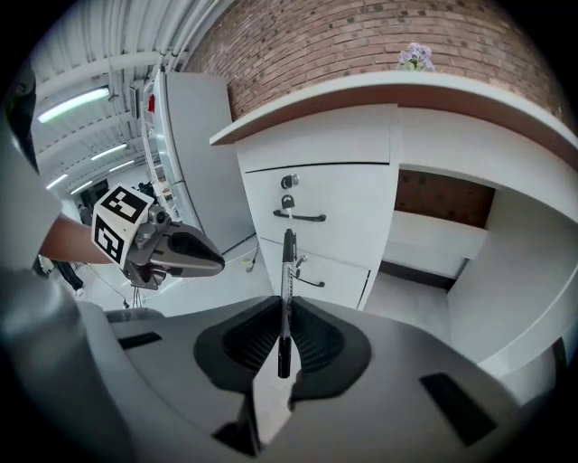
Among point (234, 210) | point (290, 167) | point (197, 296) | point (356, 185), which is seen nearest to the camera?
point (356, 185)

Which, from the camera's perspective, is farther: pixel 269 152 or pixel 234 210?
pixel 234 210

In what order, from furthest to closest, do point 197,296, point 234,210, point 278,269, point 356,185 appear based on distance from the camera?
point 234,210 > point 197,296 > point 278,269 > point 356,185

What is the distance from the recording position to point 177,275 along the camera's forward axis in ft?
0.509

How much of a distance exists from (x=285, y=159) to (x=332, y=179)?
0.094 metres

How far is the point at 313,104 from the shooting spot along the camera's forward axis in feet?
0.440

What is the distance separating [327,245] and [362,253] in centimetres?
6.8

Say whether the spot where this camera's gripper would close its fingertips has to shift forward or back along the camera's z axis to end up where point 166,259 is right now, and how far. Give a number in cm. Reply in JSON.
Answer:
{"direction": "forward", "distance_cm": 4.0}

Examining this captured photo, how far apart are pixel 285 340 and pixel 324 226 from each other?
0.195 m

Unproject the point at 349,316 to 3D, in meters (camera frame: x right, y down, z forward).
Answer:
(0.036, 0.050, 0.067)

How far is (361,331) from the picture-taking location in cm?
5.2

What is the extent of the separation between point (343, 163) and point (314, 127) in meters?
0.072

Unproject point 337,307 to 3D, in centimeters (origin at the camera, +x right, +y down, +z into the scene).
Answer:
(3.4, 5.3, 8.3)

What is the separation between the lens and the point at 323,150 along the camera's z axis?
18.8 cm

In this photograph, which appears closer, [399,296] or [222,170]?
[399,296]

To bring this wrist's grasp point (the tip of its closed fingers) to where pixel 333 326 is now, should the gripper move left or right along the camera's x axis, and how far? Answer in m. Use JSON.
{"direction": "right", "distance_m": 0.031}

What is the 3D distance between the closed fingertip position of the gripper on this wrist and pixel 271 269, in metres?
0.351

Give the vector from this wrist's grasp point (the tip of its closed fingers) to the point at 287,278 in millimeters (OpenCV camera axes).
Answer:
(7, -10, 12)

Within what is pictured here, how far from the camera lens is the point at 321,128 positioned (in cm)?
17.4

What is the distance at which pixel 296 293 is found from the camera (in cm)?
42.5

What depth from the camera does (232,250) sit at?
3.956 ft

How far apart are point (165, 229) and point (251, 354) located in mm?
214

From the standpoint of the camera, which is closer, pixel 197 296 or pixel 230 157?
pixel 197 296

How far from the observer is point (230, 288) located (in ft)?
2.695

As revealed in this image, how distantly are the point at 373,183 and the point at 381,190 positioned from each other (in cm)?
1.5

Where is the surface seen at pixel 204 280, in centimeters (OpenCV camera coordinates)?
(-62.6, 38.4, 90.4)

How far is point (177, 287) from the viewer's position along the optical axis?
0.847m
